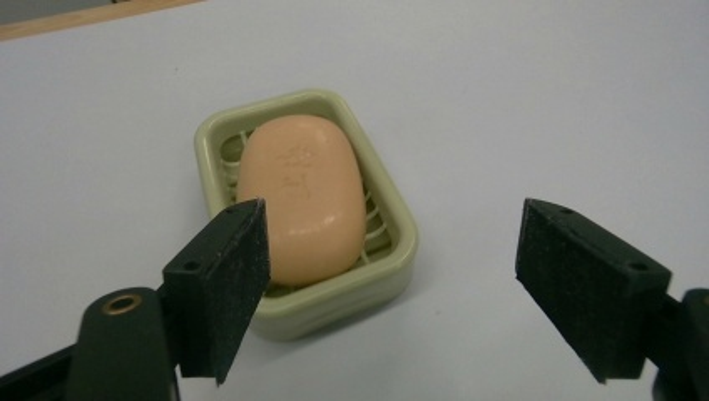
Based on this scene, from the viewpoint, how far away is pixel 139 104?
0.25 metres

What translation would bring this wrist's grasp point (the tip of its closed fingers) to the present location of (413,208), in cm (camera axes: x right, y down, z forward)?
(2.3, -0.3, 9.0)

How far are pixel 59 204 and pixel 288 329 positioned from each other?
0.512ft

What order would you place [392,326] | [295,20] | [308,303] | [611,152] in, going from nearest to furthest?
[308,303] → [392,326] → [611,152] → [295,20]

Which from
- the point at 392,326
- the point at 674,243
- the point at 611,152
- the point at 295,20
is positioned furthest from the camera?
the point at 295,20

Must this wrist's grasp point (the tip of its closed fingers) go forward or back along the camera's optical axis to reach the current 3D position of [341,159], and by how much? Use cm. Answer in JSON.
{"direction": "forward", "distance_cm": 6.1}

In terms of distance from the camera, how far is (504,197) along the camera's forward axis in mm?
208

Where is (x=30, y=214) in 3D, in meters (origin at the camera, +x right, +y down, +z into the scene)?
(-0.179, 0.008, 0.199)

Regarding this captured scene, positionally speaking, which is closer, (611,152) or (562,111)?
(611,152)

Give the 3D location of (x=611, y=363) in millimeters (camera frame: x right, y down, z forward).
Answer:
(48, 31, 68)

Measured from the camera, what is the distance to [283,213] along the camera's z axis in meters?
0.16

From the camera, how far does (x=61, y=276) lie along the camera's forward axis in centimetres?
17.9

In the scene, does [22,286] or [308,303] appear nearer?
[308,303]

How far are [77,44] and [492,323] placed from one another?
35.7cm

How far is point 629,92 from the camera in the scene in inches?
10.19

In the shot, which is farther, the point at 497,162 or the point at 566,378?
the point at 497,162

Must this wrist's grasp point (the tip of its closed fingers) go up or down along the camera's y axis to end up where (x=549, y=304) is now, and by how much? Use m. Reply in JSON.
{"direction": "down", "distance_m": 0.017}

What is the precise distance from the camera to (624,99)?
255 mm

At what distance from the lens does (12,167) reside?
0.22 m

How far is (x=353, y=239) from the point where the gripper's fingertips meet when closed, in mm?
46

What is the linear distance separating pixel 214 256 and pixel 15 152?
243 mm

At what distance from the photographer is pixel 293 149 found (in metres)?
0.17

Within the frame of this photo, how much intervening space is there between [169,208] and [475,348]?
174 millimetres

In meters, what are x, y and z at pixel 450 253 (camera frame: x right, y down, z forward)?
(0.050, 0.027, 0.188)

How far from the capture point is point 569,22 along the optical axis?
12.15 inches

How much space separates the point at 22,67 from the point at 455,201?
0.33 metres

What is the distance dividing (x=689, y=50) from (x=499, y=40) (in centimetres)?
15.0
